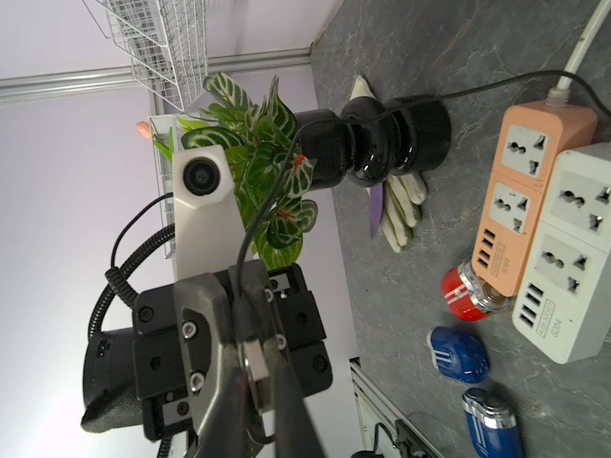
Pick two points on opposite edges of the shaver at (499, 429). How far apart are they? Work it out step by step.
Actual span ≈ 5.0 cm
Edge pixels: (470, 437), (517, 425)
Span in pixels = √((517 - 470)² + (437 - 425)²) = 49 px
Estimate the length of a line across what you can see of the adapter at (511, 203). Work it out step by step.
Actual span ≈ 15.8 cm
Edge pixels: (478, 274), (557, 107)
Span in pixels = √((557 - 478)² + (274 - 107)²) = 185 px
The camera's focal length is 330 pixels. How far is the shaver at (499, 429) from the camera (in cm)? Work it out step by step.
Depth = focal length × actual span / span in pixels = 330 × 5.0 / 49 = 33.7 cm
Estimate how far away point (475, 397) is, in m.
0.37
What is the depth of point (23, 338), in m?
0.73
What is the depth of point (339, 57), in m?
0.64
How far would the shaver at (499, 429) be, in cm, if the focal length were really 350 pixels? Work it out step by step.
Depth = focal length × actual span / span in pixels = 350 × 5.0 / 49 = 35.7 cm
